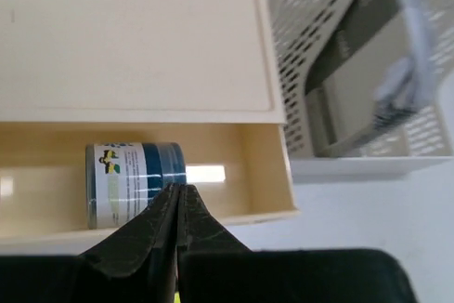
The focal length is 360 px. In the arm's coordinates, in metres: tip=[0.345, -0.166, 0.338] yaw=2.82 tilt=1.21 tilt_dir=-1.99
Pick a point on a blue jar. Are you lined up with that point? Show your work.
Blue jar: at (126, 173)
Spot straight below the gripper: (146, 219)
Offset right in the image ≈ -0.014 m
Offset up in the image ≈ 0.031 m
Image right, in the arm's axes = (cos(yaw), sin(yaw)) = (cos(2.82), sin(2.82)) = (-0.949, 0.316)
Image up, in the arm's axes = (-sin(yaw), cos(yaw)) = (-0.316, -0.949)
Move = offset right × image right + offset up × image up = -0.014 × (-0.949, 0.316) + 0.031 × (-0.316, -0.949) = (0.003, -0.034) m
Target = tip + move = (0.345, -0.166) + (0.003, -0.034) = (0.348, -0.200) m
Length of the move = √(0.003² + (-0.034)²) = 0.034 m
Lined up (within 0.02 m)? 0.034 ≥ 0.02, so no
